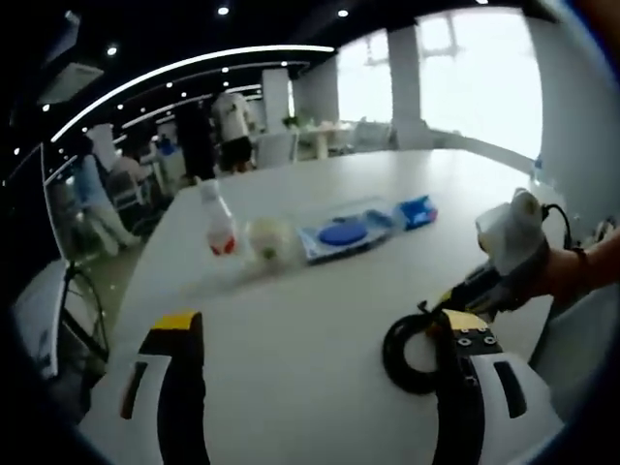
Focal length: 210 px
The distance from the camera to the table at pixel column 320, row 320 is 262 mm.
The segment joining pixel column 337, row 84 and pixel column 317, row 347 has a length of 4957 mm.
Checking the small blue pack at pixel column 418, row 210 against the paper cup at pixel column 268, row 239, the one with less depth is the paper cup.
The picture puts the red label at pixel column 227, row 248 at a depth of 295 mm.
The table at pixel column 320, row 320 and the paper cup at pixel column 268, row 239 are 145 mm apart.
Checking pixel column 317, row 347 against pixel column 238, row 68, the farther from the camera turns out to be pixel column 238, row 68.
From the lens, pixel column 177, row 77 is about 2945 mm away.
